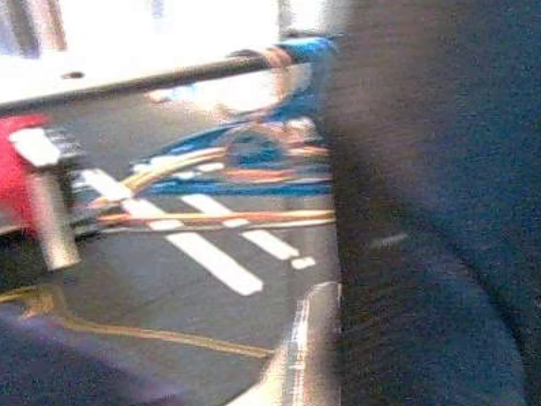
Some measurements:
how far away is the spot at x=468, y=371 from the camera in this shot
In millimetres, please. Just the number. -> 60
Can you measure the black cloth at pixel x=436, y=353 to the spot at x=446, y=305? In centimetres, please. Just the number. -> 0.5
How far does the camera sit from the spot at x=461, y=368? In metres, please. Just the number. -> 0.060
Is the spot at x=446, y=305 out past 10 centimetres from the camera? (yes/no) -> no
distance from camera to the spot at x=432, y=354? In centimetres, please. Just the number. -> 6.0
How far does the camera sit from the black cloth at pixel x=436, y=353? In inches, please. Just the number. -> 2.4
